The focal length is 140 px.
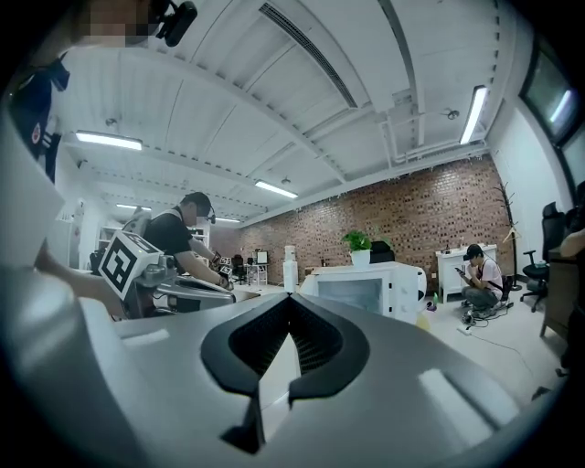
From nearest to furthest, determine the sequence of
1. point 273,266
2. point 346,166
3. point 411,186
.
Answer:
point 411,186 < point 346,166 < point 273,266

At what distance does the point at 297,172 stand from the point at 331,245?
1970 mm

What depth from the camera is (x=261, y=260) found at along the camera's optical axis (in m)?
4.822

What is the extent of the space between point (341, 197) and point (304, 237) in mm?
1485

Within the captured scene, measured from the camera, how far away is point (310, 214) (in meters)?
3.907

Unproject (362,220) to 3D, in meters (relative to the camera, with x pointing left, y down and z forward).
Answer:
(-1.588, -0.229, 2.906)

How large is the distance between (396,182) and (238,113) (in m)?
3.162

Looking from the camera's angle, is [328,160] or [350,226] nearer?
[328,160]

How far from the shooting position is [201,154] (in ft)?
7.091

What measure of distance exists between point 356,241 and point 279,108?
1.981m

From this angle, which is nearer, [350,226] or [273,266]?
[350,226]

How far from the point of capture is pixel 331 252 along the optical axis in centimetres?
335.9

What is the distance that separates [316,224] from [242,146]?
2576 mm

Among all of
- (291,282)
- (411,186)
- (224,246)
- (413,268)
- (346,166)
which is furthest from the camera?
(224,246)

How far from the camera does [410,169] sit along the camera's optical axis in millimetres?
2163

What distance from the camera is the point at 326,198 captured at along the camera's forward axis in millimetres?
3578

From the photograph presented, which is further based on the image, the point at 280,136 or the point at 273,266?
the point at 273,266

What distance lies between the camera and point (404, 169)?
223.8 cm

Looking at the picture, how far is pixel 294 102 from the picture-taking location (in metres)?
1.422

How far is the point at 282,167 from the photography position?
290.2 centimetres

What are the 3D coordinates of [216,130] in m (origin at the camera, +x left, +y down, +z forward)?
(1.168, -1.555, 1.693)

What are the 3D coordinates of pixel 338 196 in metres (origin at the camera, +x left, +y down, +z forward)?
(-1.186, -0.862, 3.349)

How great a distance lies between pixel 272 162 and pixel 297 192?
164.0 centimetres
